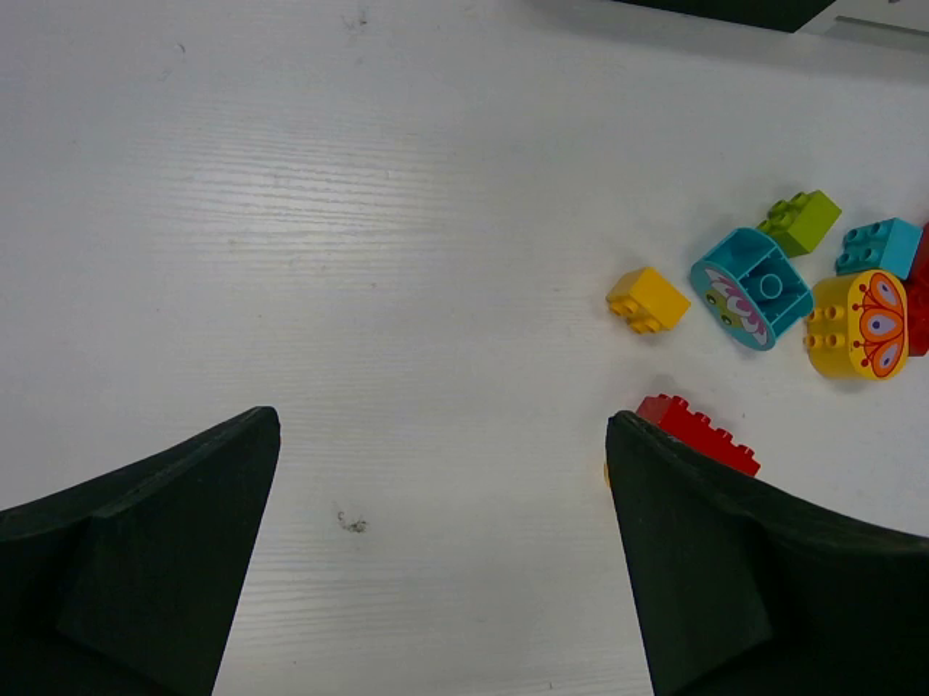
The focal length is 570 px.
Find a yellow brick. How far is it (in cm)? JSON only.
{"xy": [643, 297], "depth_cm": 29.5}
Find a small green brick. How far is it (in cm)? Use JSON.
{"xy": [799, 224], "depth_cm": 30.9}
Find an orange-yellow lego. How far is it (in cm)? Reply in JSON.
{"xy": [857, 325], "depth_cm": 31.2}
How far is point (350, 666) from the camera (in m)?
0.303
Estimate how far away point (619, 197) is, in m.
0.326
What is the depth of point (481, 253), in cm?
31.4
